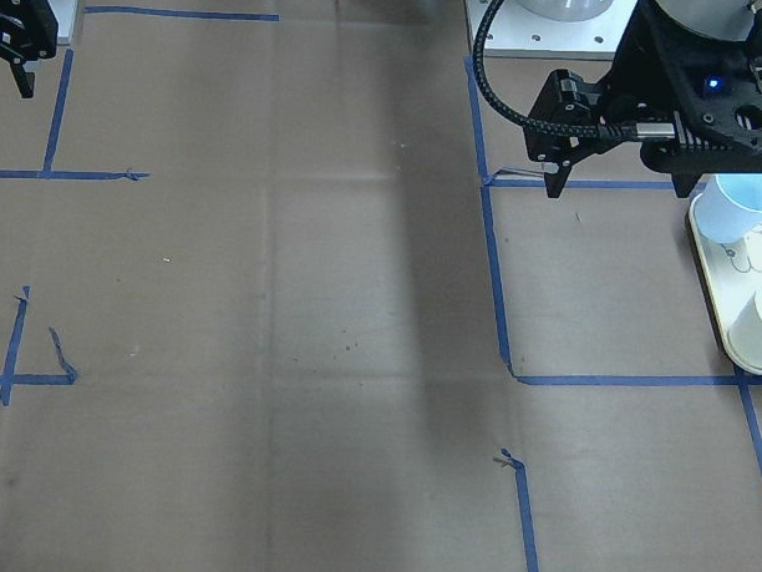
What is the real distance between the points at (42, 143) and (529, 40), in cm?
59.8
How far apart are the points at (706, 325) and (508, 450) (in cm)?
26.0
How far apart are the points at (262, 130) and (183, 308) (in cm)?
23.9
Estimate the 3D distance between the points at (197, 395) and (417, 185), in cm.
34.0
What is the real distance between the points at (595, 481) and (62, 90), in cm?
72.9
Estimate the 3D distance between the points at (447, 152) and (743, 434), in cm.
42.4
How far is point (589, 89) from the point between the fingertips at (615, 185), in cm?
11.1
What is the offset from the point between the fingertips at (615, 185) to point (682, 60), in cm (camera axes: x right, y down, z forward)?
-1.8, -5.2, -16.5
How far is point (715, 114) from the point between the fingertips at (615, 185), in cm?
18.2
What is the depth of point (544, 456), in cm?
82.9
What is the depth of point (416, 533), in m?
0.786
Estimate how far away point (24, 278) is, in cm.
89.9
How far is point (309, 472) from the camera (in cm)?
80.8
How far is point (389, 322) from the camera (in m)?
0.886
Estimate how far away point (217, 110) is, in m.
1.008
